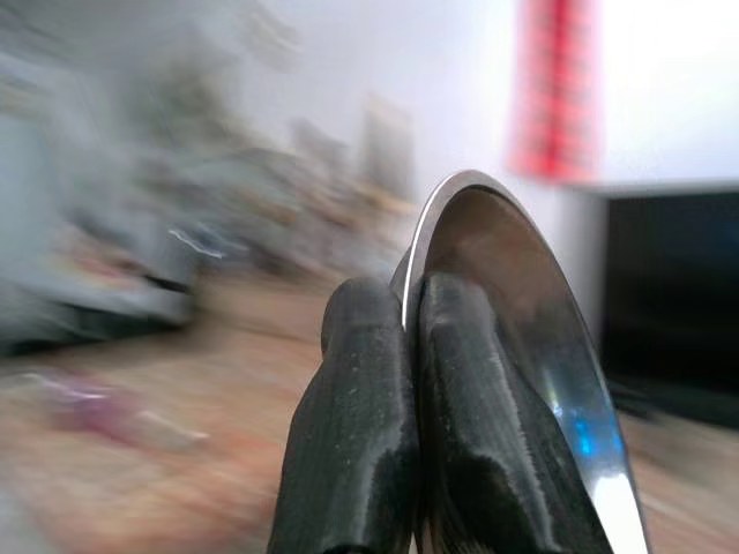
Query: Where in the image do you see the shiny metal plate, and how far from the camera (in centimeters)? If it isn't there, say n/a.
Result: x=508, y=289, 19.8 cm
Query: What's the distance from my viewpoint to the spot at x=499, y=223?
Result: 17.8 cm.
